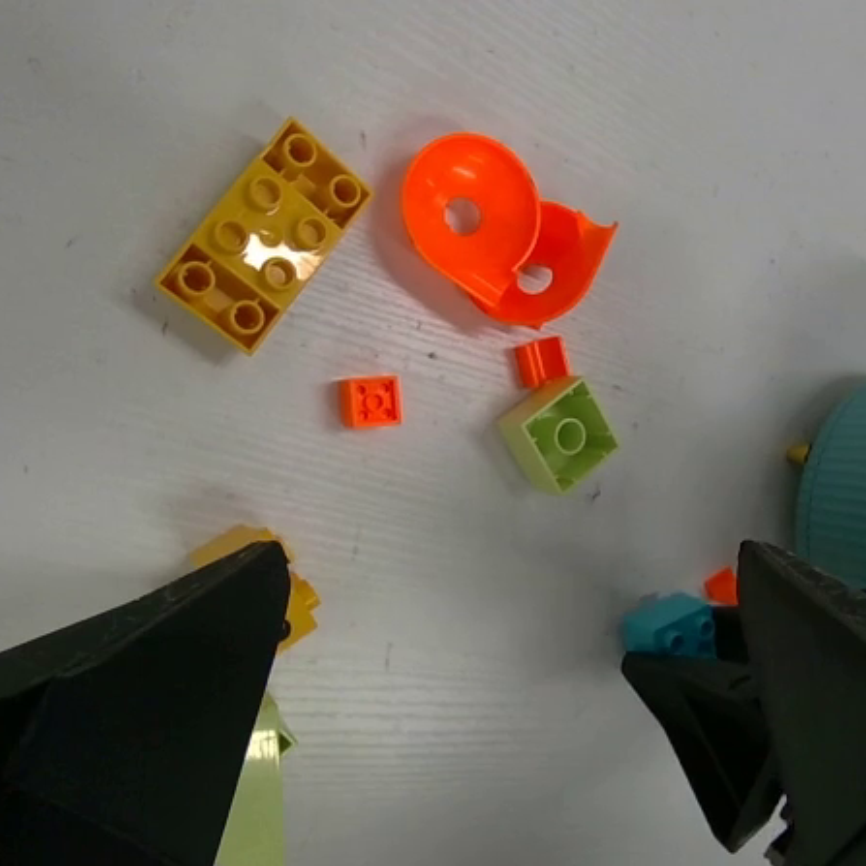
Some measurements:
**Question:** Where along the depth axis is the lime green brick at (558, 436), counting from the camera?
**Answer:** Roughly 0.278 m.

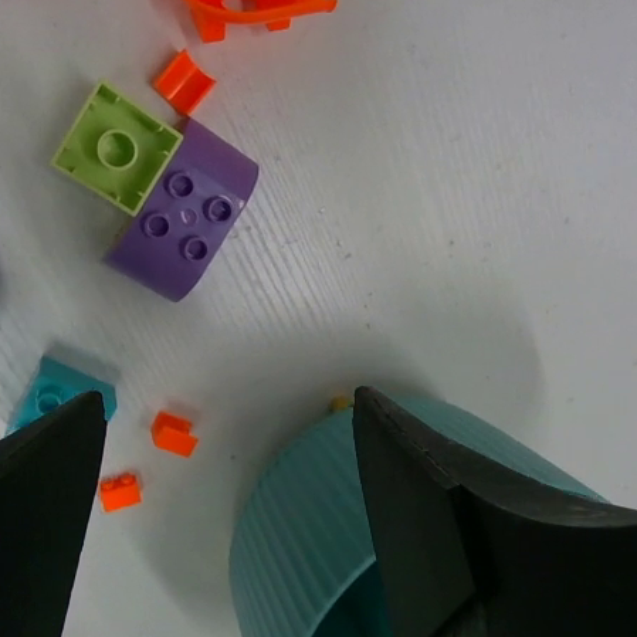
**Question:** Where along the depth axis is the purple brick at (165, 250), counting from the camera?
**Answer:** Roughly 0.197 m.

